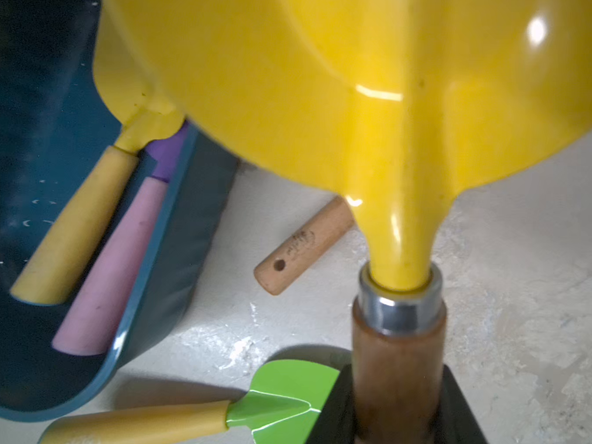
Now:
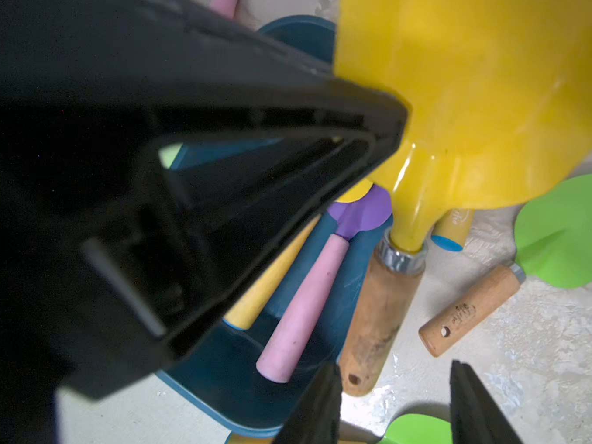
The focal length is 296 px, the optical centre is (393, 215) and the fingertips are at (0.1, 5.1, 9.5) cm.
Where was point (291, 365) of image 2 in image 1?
[99, 333]
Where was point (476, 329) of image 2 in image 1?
[329, 259]
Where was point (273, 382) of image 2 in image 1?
[74, 356]
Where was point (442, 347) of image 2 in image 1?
[279, 283]
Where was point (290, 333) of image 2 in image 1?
[93, 298]
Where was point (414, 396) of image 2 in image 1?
[279, 342]
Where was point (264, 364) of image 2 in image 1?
[59, 338]
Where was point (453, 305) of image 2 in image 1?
[293, 234]
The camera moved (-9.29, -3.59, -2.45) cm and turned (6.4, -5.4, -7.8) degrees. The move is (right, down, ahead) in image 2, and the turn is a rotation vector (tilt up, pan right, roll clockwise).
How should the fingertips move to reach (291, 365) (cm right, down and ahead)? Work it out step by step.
Match in image 1: (99, 333)
Lens distortion: small
With the camera's turn undone = (99, 333) rotated by (-6.4, 5.4, 7.8) degrees = (125, 323)
Shift in x = 125 - 291 = -166 px
Pixels from centre = 125 - 393 = -268 px
Depth = (focal length * move right - pixels from centre * move ahead) / shift = (296 * (-9.29) - (-268) * (-2.45)) / (-166) = (-2749.84 - 656.6) / (-166) = -3406.44 / (-166) = 20.5 cm
Right of the camera ~ -7.1 cm
Down from the camera ~ 9.7 cm
Offset = (right, down, depth) - fingertips = (-7.1, 9.7, 20.5) - (0.1, 5.1, 9.5) = (-7.2, 4.6, 11.0) cm
Between the fingers? no
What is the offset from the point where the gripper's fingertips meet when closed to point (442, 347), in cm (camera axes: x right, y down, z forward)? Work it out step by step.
Match in image 1: (279, 283)
Lens distortion: small
With the camera's turn undone = (279, 283) rotated by (-6.4, 5.4, 7.8) degrees = (297, 301)
Shift in x = 297 - 442 = -145 px
Pixels from centre = 297 - 393 = -96 px
Depth = (focal length * move right - pixels from centre * move ahead) / shift = (296 * (-9.29) - (-96) * (-2.45)) / (-145) = (-2749.84 - 235.2) / (-145) = -2985.04 / (-145) = 20.6 cm
Right of the camera ~ 3.4 cm
Down from the camera ~ 8.6 cm
Offset = (right, down, depth) - fingertips = (3.4, 8.6, 20.6) - (0.1, 5.1, 9.5) = (3.3, 3.5, 11.1) cm
Between the fingers? no
